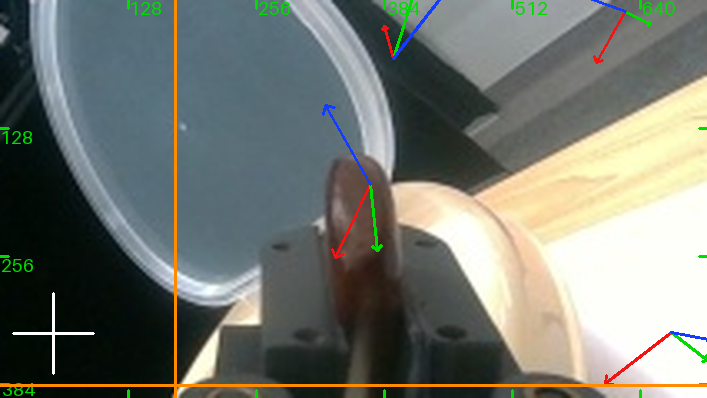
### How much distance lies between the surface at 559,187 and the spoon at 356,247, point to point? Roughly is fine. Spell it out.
four hundred six millimetres

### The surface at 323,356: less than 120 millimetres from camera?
yes

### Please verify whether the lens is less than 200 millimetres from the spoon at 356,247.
yes

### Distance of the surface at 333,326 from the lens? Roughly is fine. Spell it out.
eighty-two millimetres

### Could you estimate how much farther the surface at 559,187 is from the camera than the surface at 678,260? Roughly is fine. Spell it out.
one hundred forty-two millimetres

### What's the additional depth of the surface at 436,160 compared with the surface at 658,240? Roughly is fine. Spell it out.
one thousand three hundred ninety-four millimetres

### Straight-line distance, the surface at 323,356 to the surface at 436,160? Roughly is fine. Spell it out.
one thousand six hundred seventy-nine millimetres

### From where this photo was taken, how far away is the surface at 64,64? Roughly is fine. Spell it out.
two hundred sixty-one millimetres

